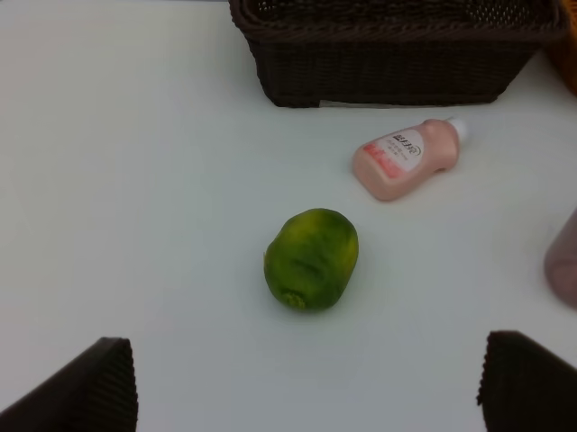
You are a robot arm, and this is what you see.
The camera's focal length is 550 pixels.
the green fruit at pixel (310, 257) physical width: 5.7 cm
